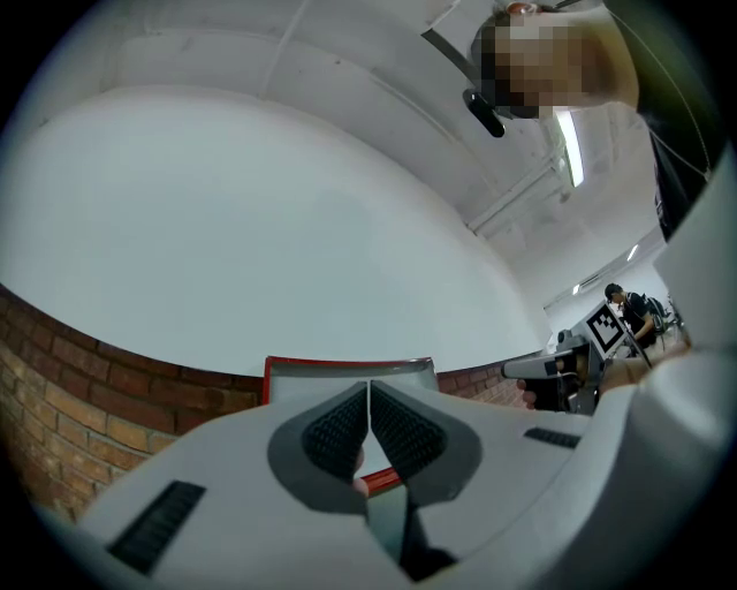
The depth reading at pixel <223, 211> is 30.2 cm.
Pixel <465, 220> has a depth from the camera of 179.0 cm.
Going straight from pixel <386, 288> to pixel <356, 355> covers 21.1 cm.
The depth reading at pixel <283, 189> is 43.5 cm.
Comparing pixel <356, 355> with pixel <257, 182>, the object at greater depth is pixel <257, 182>.
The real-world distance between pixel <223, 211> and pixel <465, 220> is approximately 219.4 cm.
